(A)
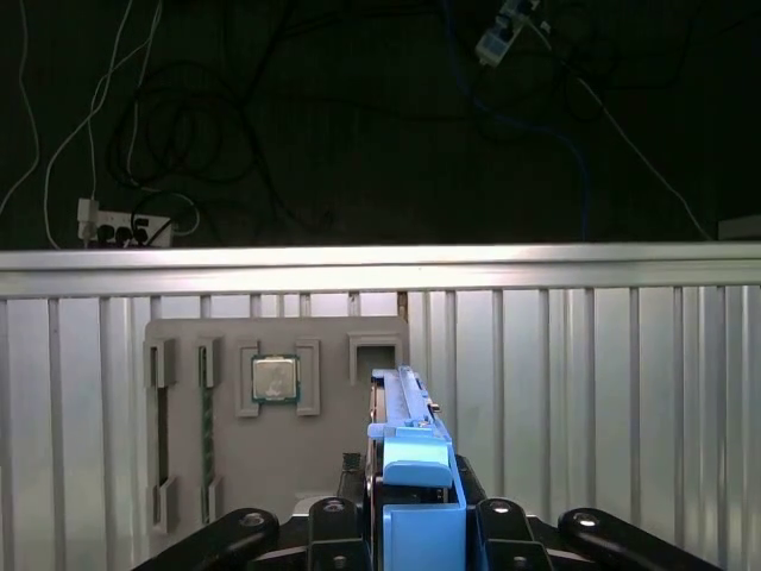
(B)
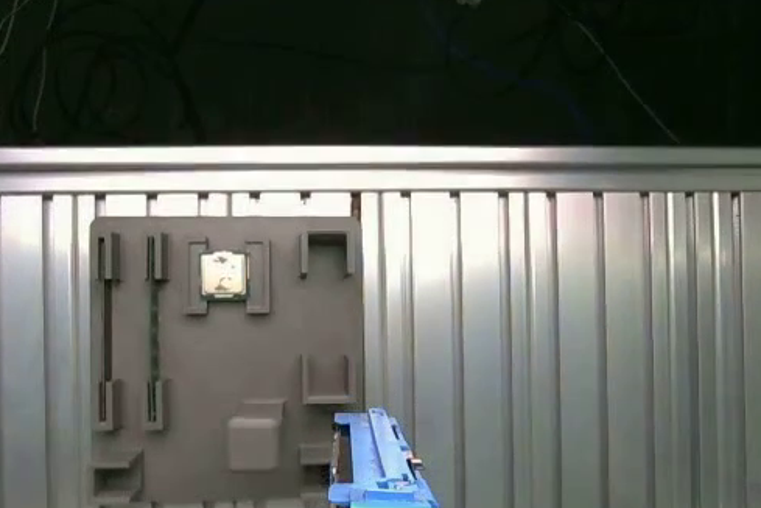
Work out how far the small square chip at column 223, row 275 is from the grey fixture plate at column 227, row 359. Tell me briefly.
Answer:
I'd say 64mm.
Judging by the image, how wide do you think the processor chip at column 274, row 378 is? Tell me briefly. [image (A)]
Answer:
Best guess: 37mm.
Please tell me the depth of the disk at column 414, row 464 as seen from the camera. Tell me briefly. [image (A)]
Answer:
Its depth is about 120mm.
